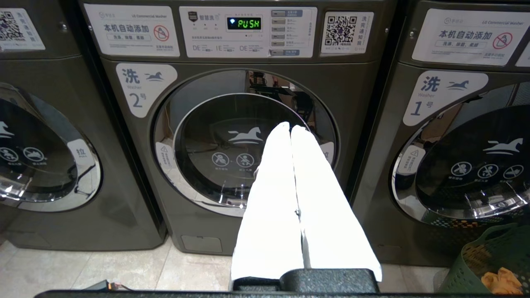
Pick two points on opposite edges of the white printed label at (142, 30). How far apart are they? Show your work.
True size ≈ 18.3 cm
Edge pixels: (93, 29), (175, 31)
Size in pixels = √((175 - 93)² + (31 - 29)²) = 82 px
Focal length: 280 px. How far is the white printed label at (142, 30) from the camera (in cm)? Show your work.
Depth = focal length × true size / size in pixels = 280 × 18.3 / 82 = 62.5 cm
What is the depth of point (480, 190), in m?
0.843
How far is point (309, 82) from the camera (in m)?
0.657
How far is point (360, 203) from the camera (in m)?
0.949
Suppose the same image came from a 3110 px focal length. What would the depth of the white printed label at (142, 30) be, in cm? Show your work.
Depth = focal length × true size / size in pixels = 3110 × 18.3 / 82 = 694.1 cm
